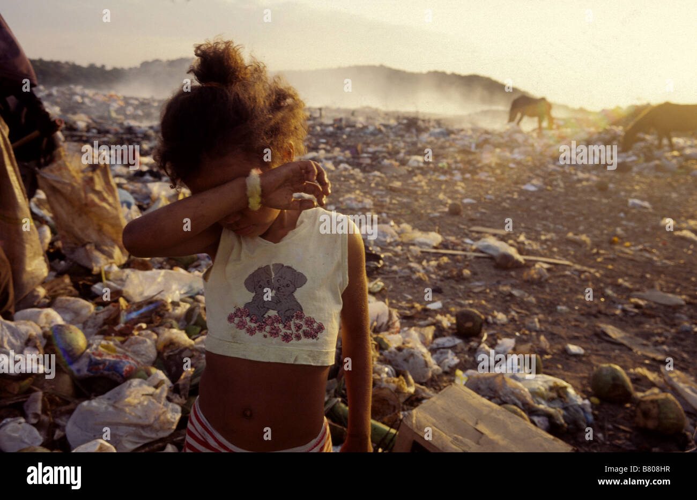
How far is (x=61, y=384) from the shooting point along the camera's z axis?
2.08 meters

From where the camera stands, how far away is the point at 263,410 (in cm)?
114

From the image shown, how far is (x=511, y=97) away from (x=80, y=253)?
1650 centimetres

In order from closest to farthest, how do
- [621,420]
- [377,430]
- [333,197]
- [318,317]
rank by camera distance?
[318,317] → [377,430] → [621,420] → [333,197]

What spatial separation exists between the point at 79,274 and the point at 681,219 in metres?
7.70

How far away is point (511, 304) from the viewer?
377 cm

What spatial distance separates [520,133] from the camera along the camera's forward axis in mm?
11484

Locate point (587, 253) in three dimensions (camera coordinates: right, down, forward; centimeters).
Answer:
(283, 4, 497)

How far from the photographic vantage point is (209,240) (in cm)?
112

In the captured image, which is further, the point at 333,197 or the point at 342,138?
the point at 342,138

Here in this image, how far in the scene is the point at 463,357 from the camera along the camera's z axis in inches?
118

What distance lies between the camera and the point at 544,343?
3227 millimetres

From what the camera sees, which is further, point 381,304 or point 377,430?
point 381,304

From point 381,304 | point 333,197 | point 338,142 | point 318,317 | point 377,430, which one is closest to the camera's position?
point 318,317

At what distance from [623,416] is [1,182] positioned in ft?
13.1

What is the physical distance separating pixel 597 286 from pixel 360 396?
376 cm

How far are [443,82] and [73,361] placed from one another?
18.5 metres

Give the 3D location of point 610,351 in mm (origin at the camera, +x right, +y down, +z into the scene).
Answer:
(1995, 776, 3199)

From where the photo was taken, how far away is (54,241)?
140 inches

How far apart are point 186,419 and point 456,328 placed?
2.05 meters

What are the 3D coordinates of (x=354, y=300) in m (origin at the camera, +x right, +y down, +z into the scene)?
(0.02, 0.15, 1.23)

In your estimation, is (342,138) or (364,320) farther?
(342,138)
